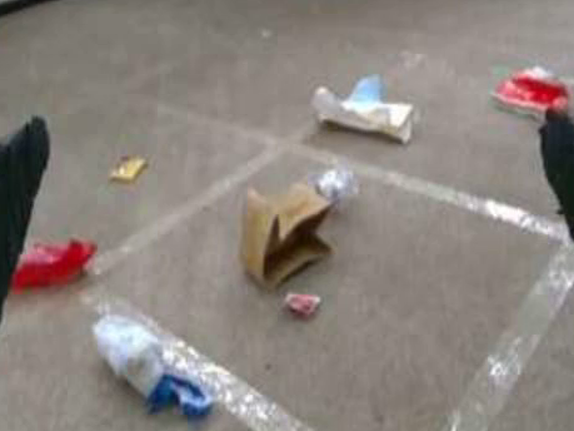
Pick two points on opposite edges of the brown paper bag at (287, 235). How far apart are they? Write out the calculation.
Real size ≈ 12.5 cm
Opposite edges: (241, 235), (317, 235)
Size in pixels = 317 - 241 = 76 px
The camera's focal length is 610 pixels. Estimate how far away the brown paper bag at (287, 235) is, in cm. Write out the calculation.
Distance = focal length * real size / size in pixels = 610 * 12.5 / 76 = 100.3 cm
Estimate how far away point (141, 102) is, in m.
1.676
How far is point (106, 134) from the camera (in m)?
1.513
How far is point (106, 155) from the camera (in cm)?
139.7
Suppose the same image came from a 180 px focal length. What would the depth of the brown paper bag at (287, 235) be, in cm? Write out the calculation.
Distance = focal length * real size / size in pixels = 180 * 12.5 / 76 = 29.6 cm
